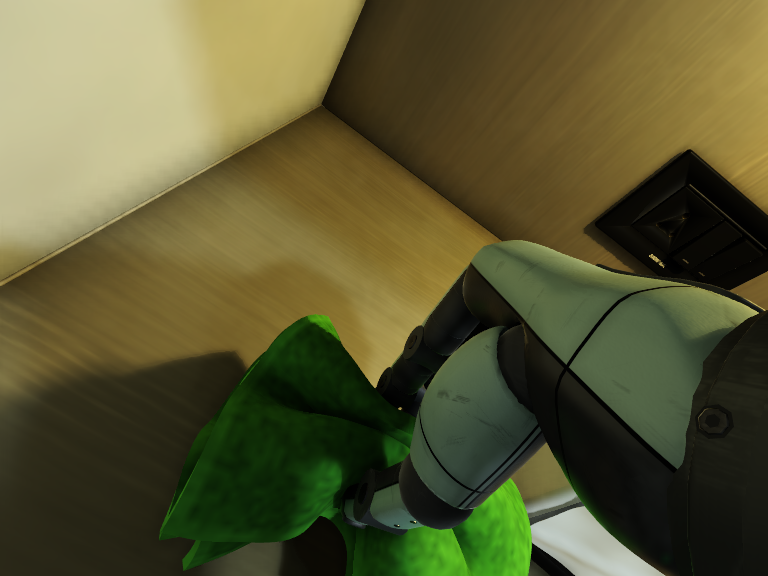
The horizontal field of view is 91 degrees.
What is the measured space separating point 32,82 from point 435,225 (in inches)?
13.57

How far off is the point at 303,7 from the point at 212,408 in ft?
0.941

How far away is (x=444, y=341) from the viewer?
148 millimetres

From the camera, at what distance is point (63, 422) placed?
0.168 meters

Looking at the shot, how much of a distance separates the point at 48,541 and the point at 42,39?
0.616 feet

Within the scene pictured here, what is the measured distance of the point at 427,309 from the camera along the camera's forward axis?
1.107ft

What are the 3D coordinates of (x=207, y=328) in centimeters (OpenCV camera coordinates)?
(-10.6, 2.4, 22.6)

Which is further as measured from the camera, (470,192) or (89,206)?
(470,192)

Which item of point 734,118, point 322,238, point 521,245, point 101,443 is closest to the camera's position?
point 521,245

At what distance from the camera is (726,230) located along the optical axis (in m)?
0.393

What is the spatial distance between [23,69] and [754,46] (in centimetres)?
48.8

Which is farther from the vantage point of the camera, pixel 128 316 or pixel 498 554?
pixel 128 316

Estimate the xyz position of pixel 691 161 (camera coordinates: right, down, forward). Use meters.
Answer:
(0.300, -0.124, 0.367)

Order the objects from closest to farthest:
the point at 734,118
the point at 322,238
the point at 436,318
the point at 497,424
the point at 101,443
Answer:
the point at 497,424 < the point at 436,318 < the point at 101,443 < the point at 322,238 < the point at 734,118

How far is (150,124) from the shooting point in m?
0.212

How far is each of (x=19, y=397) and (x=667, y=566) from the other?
230 mm

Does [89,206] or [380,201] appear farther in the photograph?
[380,201]

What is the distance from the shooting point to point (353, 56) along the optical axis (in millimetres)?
413

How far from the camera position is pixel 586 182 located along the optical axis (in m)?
0.417

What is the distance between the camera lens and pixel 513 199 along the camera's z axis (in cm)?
45.3

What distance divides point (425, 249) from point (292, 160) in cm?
15.8

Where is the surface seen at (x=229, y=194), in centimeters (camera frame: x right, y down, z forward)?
(-12.2, -7.4, 29.7)

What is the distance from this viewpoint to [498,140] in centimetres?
41.9
